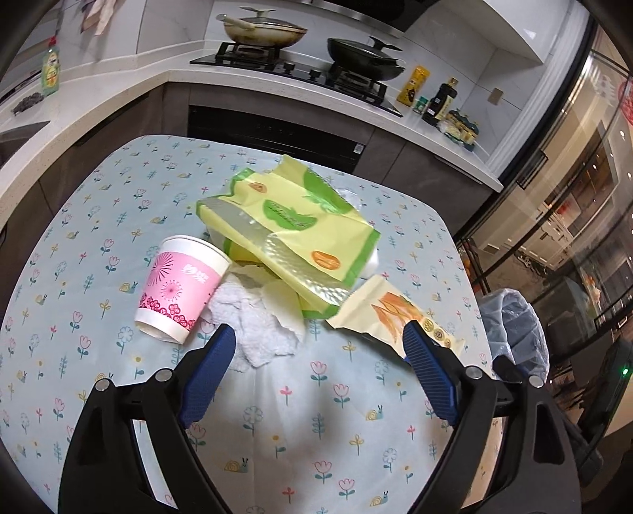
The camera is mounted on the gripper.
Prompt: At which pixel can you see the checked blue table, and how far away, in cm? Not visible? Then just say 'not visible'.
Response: not visible

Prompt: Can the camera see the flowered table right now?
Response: yes

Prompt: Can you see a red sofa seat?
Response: no

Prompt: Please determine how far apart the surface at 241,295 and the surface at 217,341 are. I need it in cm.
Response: ~11.1 centimetres

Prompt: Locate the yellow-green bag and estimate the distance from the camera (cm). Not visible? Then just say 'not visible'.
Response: 293,233, 17.6 centimetres

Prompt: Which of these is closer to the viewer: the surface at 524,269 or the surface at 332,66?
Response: the surface at 332,66

